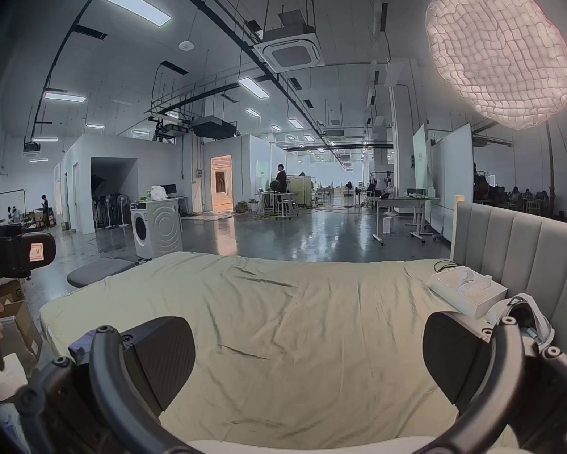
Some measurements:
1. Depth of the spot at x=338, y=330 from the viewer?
The camera is 22.3 in from the spot at x=338, y=330.
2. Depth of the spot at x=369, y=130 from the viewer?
The camera is 262.1 in from the spot at x=369, y=130.
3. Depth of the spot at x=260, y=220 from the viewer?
The camera is 229.6 in from the spot at x=260, y=220.
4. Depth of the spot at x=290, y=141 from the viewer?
The camera is 294.8 in from the spot at x=290, y=141.
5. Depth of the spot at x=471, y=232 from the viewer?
The camera is 28.3 in from the spot at x=471, y=232.
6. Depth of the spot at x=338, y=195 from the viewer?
The camera is 269.8 in from the spot at x=338, y=195.
